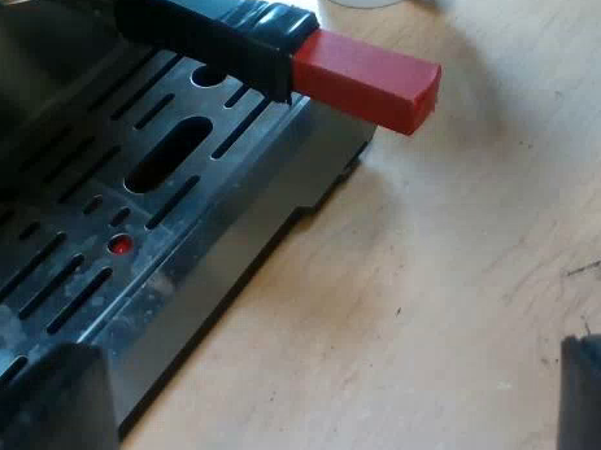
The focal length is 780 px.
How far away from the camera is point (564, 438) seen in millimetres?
119

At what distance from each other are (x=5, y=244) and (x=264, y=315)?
12.0 cm

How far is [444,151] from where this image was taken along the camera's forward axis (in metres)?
0.44

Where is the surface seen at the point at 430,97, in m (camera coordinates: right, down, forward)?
(0.041, -0.040, 0.247)

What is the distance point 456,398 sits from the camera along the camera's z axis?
1.115 feet

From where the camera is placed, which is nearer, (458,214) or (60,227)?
(60,227)

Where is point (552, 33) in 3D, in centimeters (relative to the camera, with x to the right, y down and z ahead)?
(16.1, -12.3, 50.2)

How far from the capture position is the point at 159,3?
276 millimetres

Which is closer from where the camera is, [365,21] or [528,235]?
[528,235]

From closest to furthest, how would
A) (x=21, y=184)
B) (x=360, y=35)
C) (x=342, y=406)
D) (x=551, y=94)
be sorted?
(x=342, y=406) → (x=21, y=184) → (x=551, y=94) → (x=360, y=35)

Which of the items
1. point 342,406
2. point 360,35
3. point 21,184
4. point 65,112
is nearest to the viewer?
point 342,406

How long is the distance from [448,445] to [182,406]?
11.7 centimetres

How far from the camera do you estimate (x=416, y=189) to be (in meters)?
0.42

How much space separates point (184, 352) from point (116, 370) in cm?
6.1

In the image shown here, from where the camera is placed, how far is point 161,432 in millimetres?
343

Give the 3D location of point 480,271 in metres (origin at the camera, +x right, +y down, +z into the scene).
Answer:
(0.088, 0.023, 0.383)

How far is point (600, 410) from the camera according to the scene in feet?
0.34

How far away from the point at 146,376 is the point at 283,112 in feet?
0.47

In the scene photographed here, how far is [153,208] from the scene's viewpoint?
0.35 metres

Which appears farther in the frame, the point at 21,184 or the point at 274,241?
the point at 274,241

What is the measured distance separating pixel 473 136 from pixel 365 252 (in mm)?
103

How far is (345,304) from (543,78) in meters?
0.20

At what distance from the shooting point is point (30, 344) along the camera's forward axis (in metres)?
0.31
